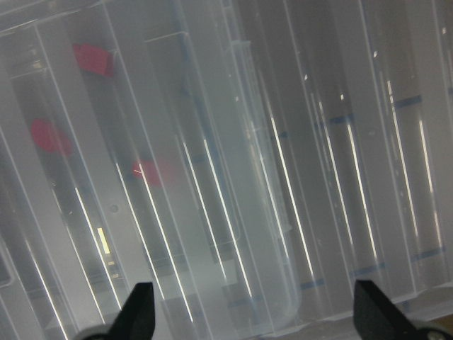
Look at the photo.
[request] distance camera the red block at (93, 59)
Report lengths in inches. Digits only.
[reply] 11.1
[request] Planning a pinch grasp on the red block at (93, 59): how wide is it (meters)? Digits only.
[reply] 0.022
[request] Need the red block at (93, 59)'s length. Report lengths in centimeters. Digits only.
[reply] 3.4
